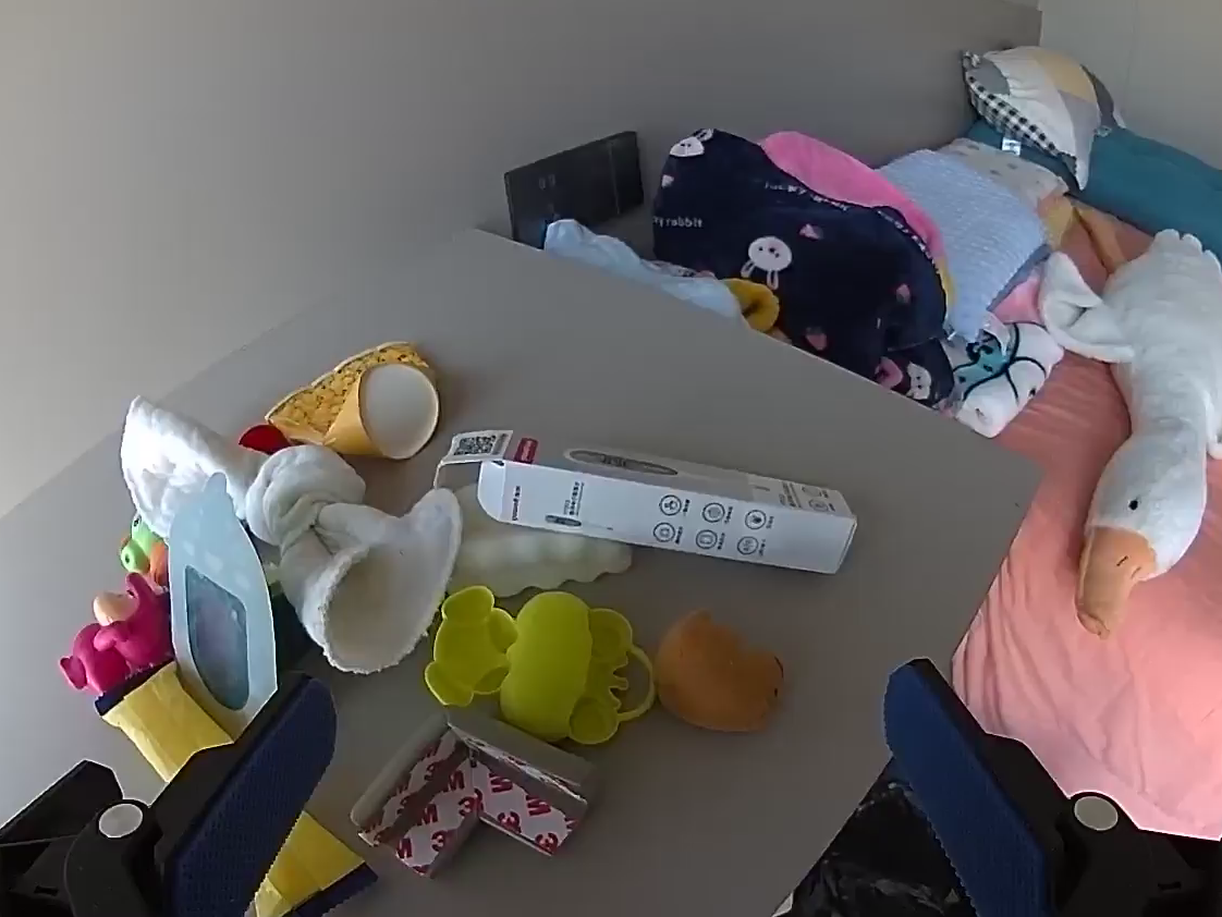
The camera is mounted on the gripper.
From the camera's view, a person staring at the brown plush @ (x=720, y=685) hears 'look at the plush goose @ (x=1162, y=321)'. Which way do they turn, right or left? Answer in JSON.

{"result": "right"}

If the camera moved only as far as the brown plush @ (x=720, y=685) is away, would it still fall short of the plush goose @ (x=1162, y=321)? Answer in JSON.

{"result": "yes"}

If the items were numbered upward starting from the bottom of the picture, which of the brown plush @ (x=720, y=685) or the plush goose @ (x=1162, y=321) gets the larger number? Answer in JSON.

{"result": "the plush goose"}

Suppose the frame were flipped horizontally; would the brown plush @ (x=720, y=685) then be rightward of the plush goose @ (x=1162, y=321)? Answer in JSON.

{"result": "yes"}

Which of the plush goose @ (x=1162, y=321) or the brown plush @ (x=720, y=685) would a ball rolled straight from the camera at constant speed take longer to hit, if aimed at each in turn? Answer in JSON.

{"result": "the plush goose"}

